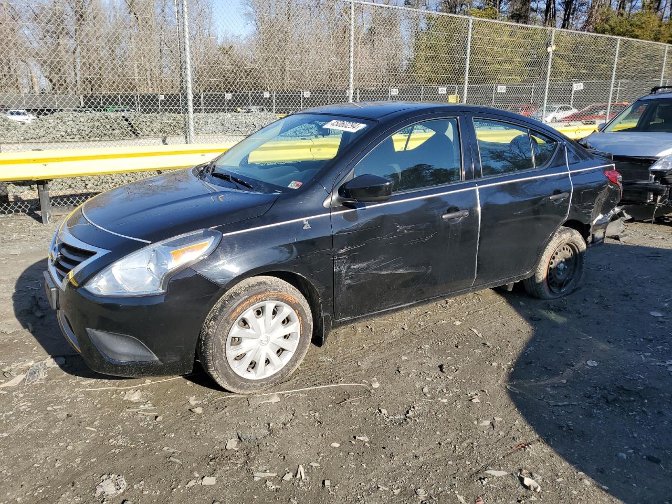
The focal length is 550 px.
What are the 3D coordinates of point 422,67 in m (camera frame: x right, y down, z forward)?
(1.66, -3.53, 10.42)

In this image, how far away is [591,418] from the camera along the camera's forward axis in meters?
3.19

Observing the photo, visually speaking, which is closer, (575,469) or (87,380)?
(575,469)

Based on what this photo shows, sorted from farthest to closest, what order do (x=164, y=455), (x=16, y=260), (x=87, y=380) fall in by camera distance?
(x=16, y=260) > (x=87, y=380) > (x=164, y=455)

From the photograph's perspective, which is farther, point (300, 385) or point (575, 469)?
point (300, 385)

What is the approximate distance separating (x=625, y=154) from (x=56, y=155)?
749cm

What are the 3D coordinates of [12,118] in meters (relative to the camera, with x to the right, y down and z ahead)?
(-4.63, -1.92, 7.82)

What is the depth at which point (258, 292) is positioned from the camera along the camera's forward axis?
3.13m

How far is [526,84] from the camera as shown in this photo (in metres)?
13.0

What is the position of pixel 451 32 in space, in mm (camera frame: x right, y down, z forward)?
(2161, -4120, 10227)

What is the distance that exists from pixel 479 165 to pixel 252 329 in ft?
6.92

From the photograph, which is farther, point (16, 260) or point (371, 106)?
point (16, 260)

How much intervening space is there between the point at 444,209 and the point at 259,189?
130 centimetres

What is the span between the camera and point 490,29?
36.0 feet

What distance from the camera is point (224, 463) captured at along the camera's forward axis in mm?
2713

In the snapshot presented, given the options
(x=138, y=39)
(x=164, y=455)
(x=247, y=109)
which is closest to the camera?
(x=164, y=455)

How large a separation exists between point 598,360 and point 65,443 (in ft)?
11.3

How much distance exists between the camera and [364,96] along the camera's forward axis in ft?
30.5

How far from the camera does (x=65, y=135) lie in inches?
333

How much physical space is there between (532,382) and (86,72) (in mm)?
6643

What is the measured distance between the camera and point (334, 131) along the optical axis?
3.90 metres

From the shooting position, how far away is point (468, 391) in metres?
3.44

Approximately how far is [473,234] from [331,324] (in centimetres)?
130
